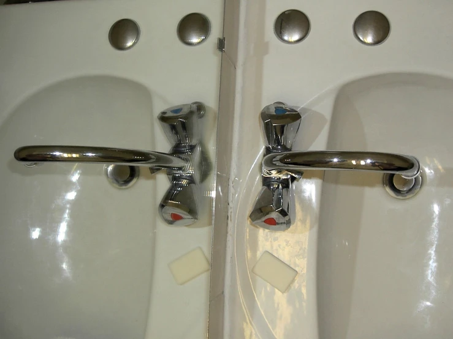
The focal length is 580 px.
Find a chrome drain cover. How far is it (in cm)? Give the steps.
Location: (402, 185)
Edges: (384, 184), (420, 186)
Size in the image = √((420 − 384)² + (186 − 184)²) = 36 px
Real size ≈ 5.6 cm
Depth = focal length × real size / size in the image = 580 × 5.6 / 36 = 90.2 cm
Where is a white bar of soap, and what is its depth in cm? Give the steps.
Location: (274, 271)
Edges: (257, 260), (291, 283)
Size in the image = √((291 − 257)² + (283 − 260)²) = 41 px
Real size ≈ 5.6 cm
Depth = focal length × real size / size in the image = 580 × 5.6 / 41 = 79.2 cm
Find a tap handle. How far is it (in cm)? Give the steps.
Location: (279, 126)
Edges: (279, 102), (279, 151)
Size in the image = 151 − 102 = 49 px
Real size ≈ 6.8 cm
Depth = focal length × real size / size in the image = 580 × 6.8 / 49 = 80.5 cm
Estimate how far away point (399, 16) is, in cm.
81.0
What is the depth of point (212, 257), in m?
0.777
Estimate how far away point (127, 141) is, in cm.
93.7
